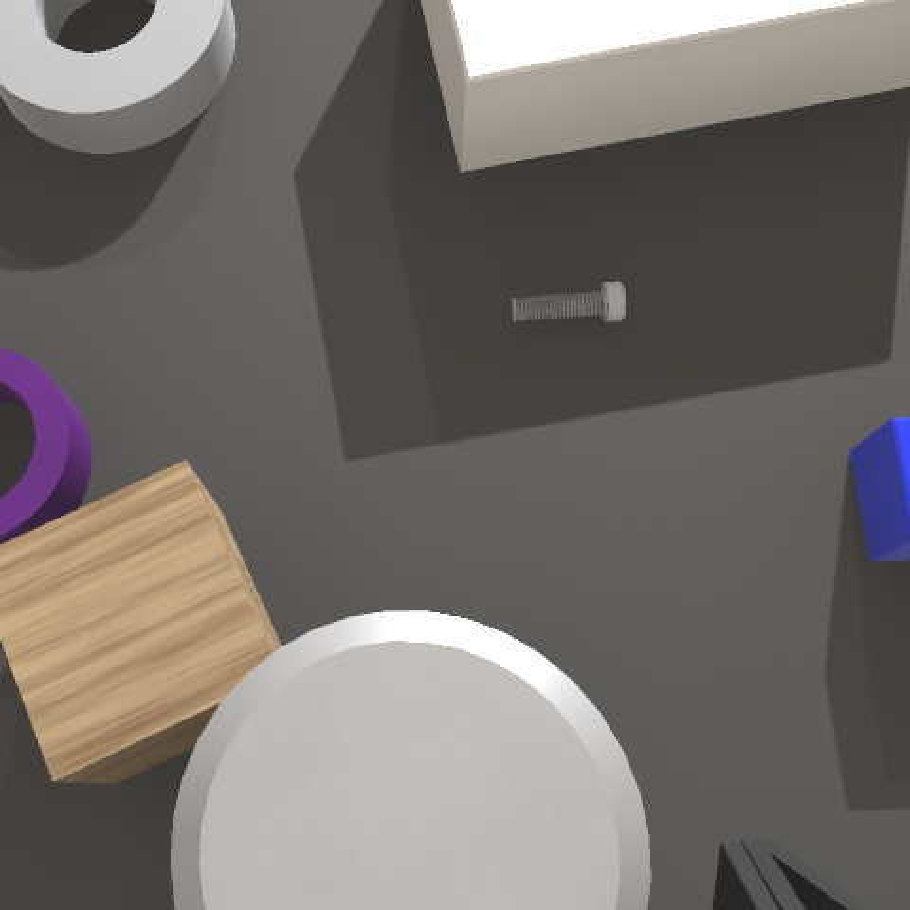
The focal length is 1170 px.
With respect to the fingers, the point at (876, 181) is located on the right.
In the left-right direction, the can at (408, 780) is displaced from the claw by 1 centimeter right.
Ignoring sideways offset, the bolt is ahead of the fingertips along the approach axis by 17 centimeters.
